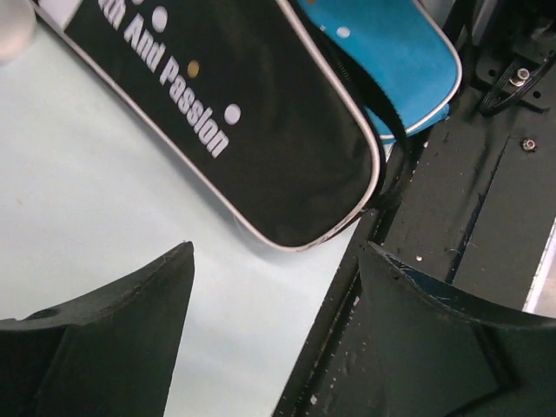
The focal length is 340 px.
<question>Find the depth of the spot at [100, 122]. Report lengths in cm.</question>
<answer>~26.0 cm</answer>
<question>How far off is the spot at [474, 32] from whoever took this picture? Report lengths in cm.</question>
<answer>~28.3 cm</answer>
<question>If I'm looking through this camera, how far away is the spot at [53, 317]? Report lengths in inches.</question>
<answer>~2.8 in</answer>
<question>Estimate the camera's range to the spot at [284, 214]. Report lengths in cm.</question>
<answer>~22.9 cm</answer>
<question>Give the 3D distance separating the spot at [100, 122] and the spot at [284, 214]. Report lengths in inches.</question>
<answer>~6.4 in</answer>
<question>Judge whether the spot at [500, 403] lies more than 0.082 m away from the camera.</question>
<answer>no</answer>
